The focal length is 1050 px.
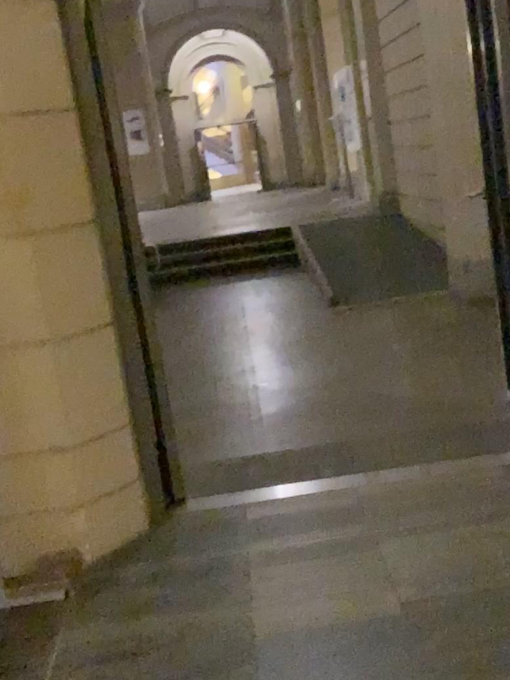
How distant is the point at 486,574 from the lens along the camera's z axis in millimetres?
3287

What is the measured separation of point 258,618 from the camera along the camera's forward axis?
323cm

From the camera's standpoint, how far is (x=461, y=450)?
4.50m

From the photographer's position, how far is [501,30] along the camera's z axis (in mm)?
4249

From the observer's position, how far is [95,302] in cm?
392

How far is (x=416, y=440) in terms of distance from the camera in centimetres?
471

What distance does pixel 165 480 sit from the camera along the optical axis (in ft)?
14.5

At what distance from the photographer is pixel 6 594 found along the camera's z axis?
3.71 meters

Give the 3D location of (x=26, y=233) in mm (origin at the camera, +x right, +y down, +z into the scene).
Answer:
(-805, -377, 3730)

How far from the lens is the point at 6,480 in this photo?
12.7 feet

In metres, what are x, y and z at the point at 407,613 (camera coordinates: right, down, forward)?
(0.45, 0.80, 3.11)
